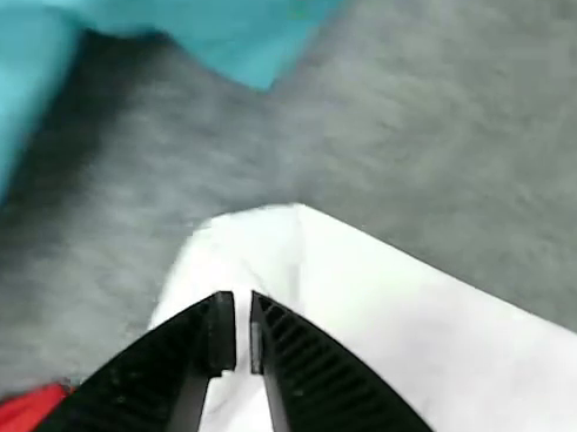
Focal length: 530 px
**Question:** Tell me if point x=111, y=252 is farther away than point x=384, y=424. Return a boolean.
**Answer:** true

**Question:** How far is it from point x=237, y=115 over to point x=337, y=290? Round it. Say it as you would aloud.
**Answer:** five centimetres

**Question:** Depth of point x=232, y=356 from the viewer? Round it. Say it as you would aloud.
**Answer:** twelve centimetres

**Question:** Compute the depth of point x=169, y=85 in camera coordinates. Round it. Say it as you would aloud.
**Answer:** twelve centimetres

